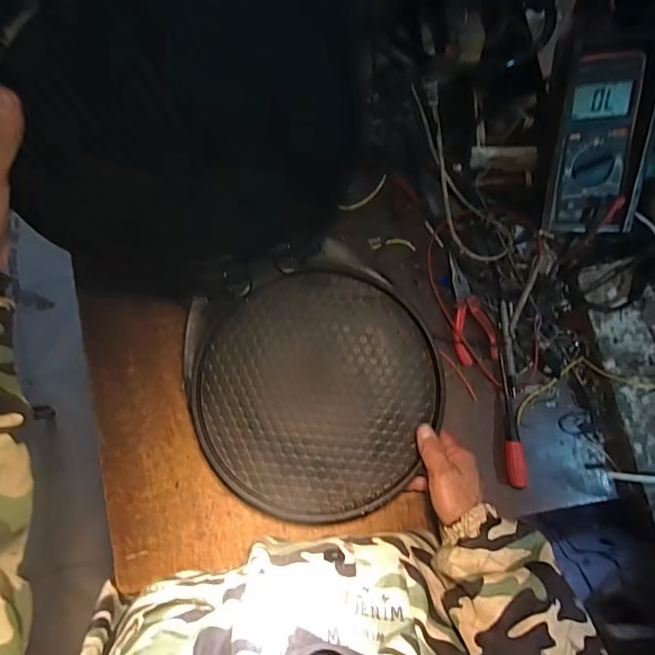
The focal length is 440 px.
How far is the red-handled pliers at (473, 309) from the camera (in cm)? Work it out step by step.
Opposite edges: (449, 252), (472, 364)
Physical span across the line of sight ~ 14.5 cm
Span in the image = sqrt((472 - 449)**2 + (364 - 252)**2) = 114 px
Depth = focal length * physical span / span in the image = 440 * 14.5 / 114 = 56.0 cm
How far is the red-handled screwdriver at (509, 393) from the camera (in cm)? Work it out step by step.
Opposite edges: (499, 306), (519, 489)
Physical span across the line of sight ~ 22.7 cm
Span in the image = sqrt((519 - 499)**2 + (489 - 306)**2) = 184 px
Depth = focal length * physical span / span in the image = 440 * 22.7 / 184 = 54.3 cm
